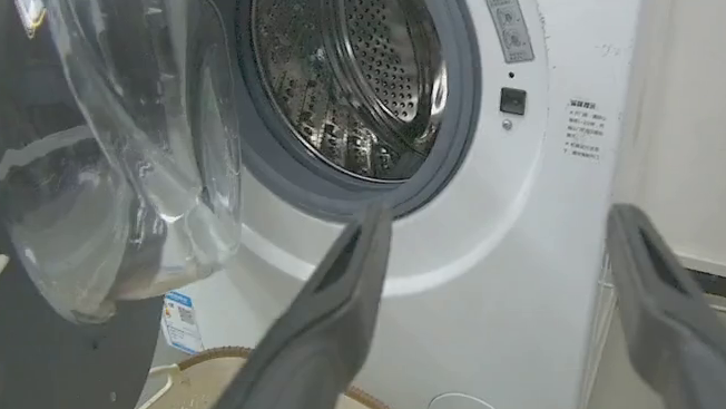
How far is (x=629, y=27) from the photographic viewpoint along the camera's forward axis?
357mm

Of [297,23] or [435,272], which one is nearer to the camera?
[435,272]

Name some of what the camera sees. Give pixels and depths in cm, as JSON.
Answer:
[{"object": "bowl", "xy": [108, 104], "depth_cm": 35.7}]

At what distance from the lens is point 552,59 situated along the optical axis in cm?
39.8

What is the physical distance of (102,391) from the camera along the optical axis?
378 mm

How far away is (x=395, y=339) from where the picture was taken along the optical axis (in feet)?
2.044

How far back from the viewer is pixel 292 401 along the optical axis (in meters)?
0.076

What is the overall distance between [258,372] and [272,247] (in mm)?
619

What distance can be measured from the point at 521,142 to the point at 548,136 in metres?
0.037

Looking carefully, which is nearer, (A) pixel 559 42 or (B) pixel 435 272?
(A) pixel 559 42

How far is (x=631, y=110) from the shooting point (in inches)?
16.07

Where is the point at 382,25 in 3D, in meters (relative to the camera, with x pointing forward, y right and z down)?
(0.897, 0.031, -0.294)

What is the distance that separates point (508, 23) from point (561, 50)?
0.055 meters

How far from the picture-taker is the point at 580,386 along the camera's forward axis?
51.7 cm

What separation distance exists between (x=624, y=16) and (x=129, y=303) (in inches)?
15.38

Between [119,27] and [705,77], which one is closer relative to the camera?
[119,27]

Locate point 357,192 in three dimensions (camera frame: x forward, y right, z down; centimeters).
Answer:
(62.9, -0.5, -1.5)

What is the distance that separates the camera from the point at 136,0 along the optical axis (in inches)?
15.61
